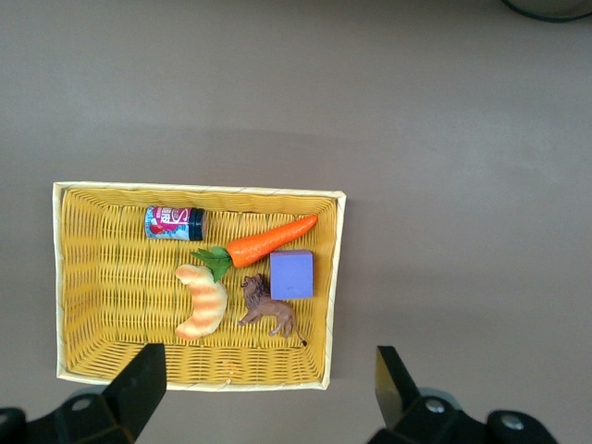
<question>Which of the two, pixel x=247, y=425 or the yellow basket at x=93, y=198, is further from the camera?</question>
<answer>Pixel x=247, y=425 is the more distant one.</answer>
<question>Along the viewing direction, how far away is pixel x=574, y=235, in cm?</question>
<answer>Somewhere near 59.0 centimeters.</answer>
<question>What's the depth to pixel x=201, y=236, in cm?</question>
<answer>About 50.9 centimeters from the camera.</answer>
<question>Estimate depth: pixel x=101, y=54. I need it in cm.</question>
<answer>It's about 51.2 centimeters away.</answer>
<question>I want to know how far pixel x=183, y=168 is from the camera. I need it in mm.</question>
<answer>Roughly 537 millimeters.</answer>
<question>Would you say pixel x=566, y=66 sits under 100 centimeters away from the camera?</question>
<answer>yes</answer>
